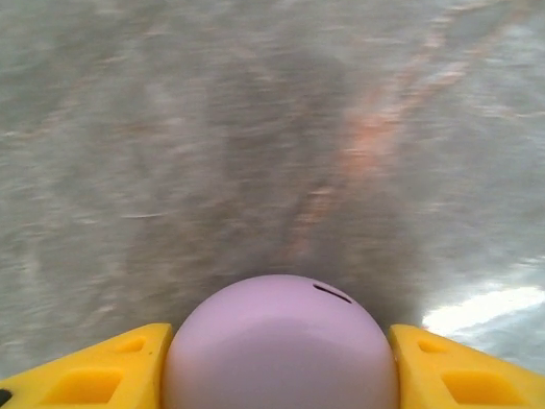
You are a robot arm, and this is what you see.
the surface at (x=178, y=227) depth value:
9.3 centimeters.
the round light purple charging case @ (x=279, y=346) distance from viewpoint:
7.4 centimeters.
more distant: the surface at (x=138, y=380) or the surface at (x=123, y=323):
The surface at (x=123, y=323).
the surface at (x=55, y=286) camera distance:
9.6 centimeters.
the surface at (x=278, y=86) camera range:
8.6 centimeters.
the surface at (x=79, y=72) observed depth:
8.5 centimeters.
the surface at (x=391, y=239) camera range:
9.4 centimeters.
